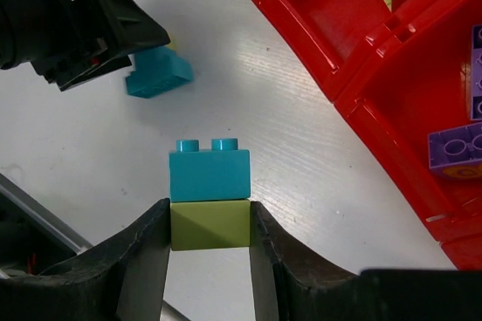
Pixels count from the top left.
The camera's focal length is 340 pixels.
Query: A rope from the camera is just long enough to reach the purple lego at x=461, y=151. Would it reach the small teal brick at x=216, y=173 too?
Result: Yes
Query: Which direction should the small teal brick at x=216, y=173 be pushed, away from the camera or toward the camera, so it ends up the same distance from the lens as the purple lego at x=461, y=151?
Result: Away from the camera
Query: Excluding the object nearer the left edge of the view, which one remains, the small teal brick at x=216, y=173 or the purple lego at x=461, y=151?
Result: The purple lego
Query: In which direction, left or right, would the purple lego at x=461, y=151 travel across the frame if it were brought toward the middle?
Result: Left
